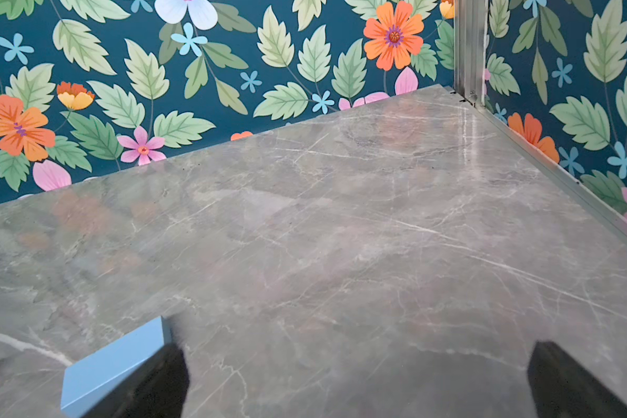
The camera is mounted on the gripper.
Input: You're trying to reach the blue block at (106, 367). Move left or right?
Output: left
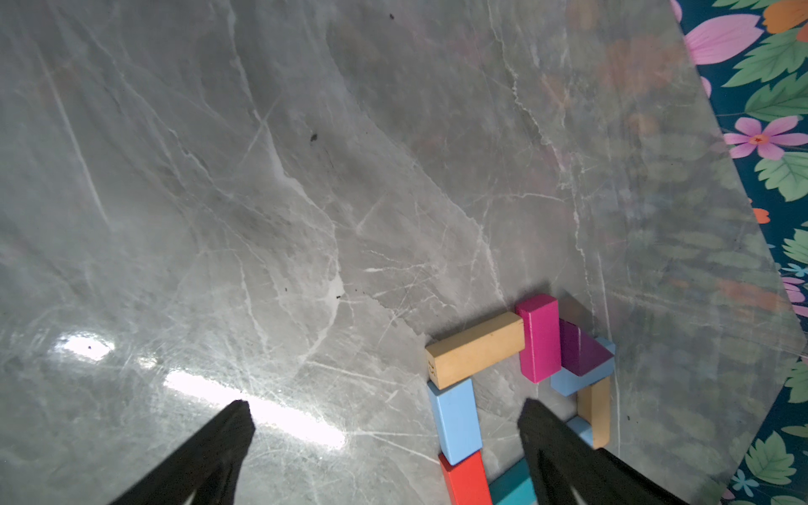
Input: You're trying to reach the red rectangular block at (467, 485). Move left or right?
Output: right
